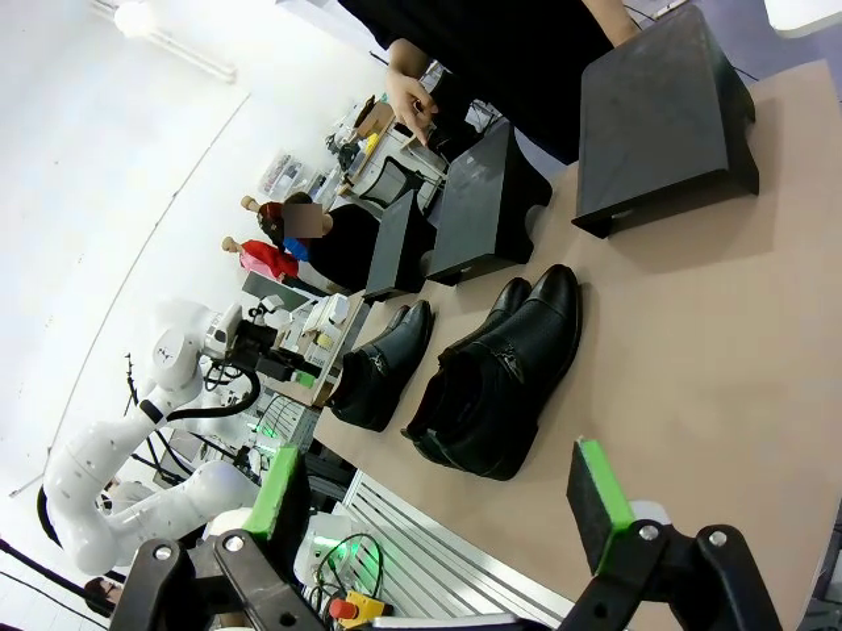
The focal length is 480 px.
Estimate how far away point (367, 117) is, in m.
4.181
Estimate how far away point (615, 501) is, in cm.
11.3
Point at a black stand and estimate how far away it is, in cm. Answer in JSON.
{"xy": [492, 187], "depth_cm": 73.3}
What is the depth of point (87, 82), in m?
3.806
